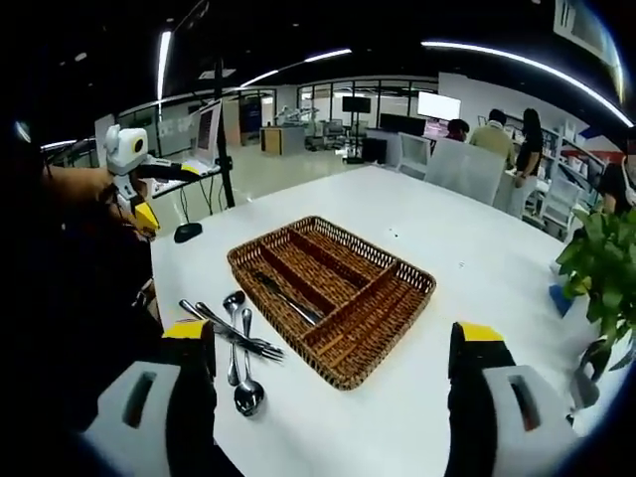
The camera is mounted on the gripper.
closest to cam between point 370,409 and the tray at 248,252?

It looks like point 370,409 is nearer.

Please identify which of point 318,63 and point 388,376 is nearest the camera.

Point 388,376.

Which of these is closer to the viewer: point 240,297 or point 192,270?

Point 240,297, I think.

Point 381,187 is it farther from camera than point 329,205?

yes

